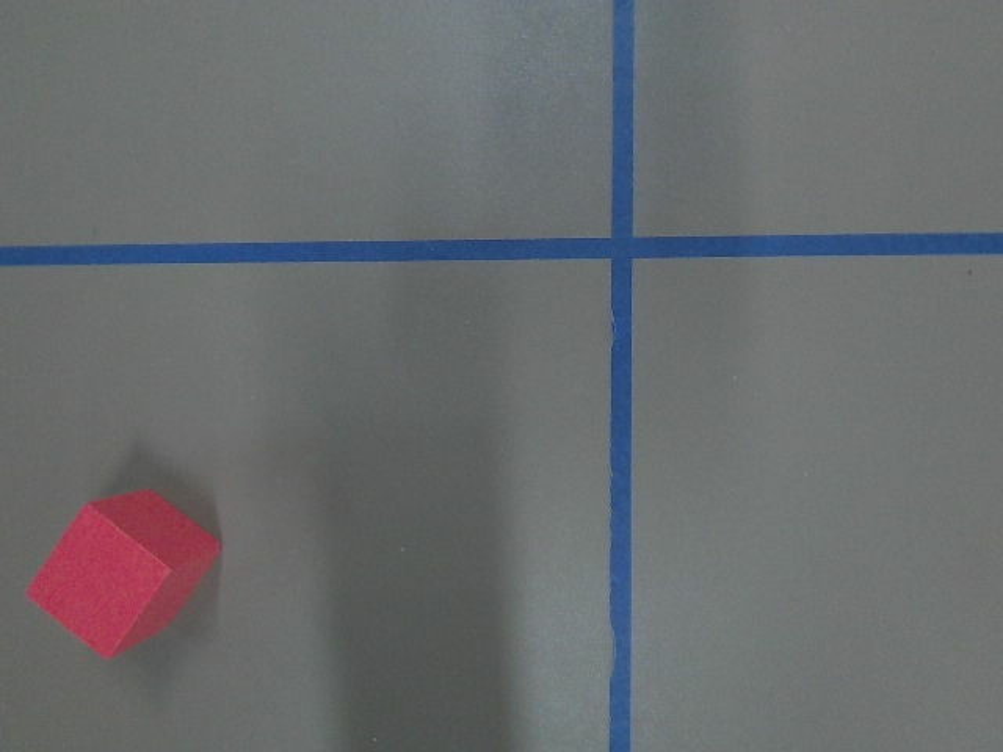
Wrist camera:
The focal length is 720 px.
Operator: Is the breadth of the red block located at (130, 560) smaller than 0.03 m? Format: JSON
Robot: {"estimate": false}
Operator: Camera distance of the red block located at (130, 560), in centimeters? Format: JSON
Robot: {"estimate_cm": 31.7}
